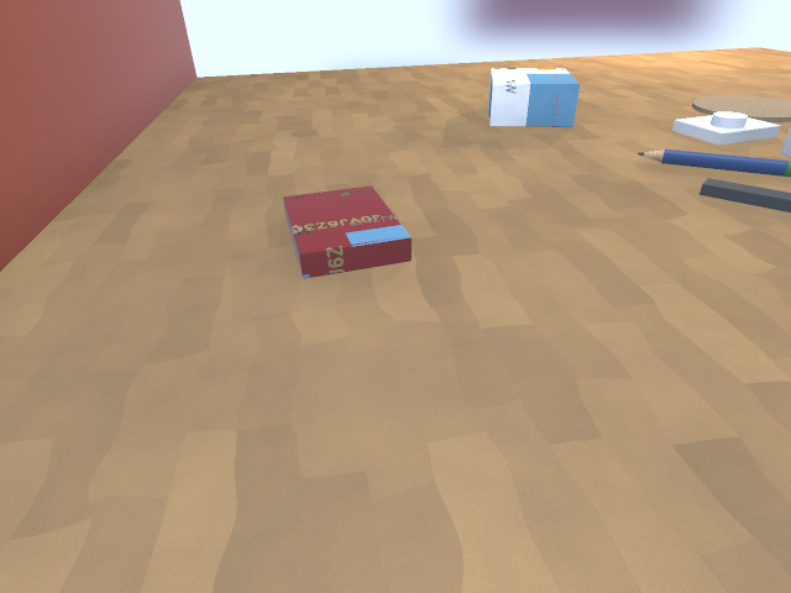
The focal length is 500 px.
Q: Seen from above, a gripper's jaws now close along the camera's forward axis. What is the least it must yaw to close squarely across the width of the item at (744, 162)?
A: approximately 27 deg
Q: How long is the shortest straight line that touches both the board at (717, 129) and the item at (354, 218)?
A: approximately 29.4 cm
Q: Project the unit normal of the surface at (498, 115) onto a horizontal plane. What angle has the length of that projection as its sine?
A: approximately 90 deg
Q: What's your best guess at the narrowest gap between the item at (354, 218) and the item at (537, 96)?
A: approximately 21.4 cm
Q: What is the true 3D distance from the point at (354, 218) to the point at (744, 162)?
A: approximately 27.4 cm
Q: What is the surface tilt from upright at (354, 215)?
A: approximately 90 deg
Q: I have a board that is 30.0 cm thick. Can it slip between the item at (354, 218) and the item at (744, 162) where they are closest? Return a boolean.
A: false
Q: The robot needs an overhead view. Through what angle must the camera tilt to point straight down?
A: approximately 58 deg
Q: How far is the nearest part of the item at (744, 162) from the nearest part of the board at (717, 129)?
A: approximately 6.0 cm
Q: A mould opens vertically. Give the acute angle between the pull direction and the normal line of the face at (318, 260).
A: approximately 90 deg
